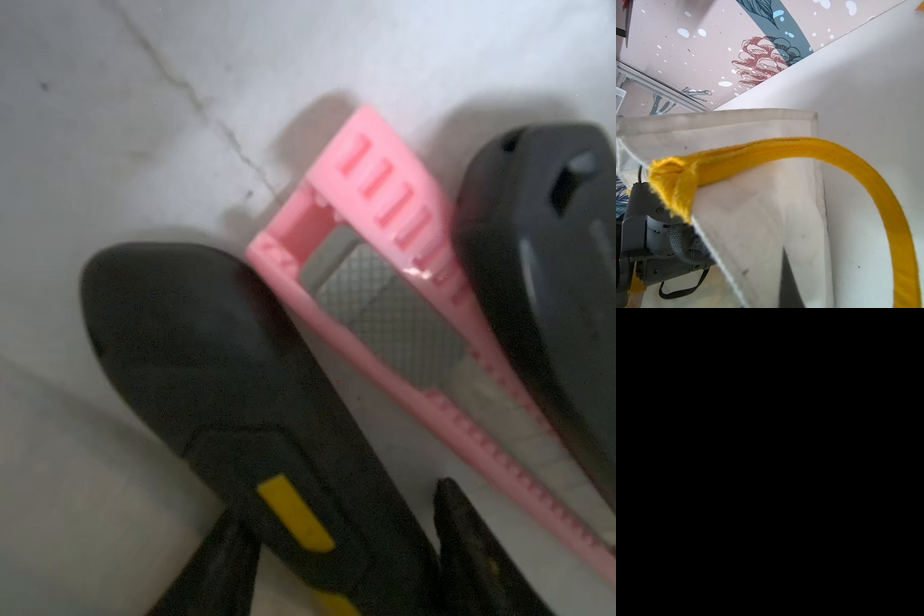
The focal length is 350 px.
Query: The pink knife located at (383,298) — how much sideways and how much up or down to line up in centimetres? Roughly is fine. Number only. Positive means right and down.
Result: [+1, -6]
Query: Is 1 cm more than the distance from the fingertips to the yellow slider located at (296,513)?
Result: nope
